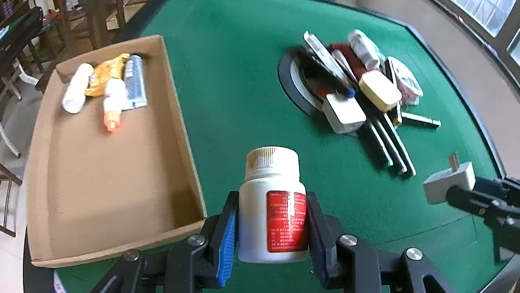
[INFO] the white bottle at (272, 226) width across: 3.1cm
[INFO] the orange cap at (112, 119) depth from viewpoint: 21.0cm
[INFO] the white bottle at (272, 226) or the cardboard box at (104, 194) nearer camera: The white bottle
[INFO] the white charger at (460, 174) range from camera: 13.1cm
